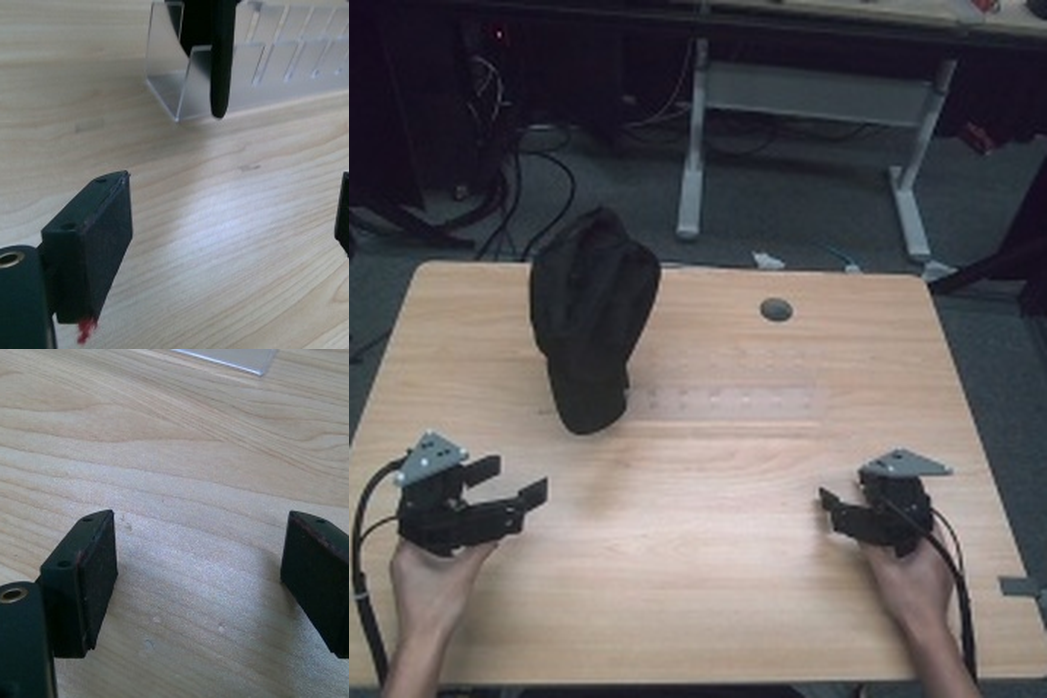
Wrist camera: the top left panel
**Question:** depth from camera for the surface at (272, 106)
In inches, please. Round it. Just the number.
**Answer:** 14

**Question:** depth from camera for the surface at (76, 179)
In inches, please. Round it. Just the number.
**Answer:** 10

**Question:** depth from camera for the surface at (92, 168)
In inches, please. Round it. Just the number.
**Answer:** 10

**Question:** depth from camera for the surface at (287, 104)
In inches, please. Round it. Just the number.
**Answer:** 14

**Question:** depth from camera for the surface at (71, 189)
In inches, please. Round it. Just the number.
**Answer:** 10

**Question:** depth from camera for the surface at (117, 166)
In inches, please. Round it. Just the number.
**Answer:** 10

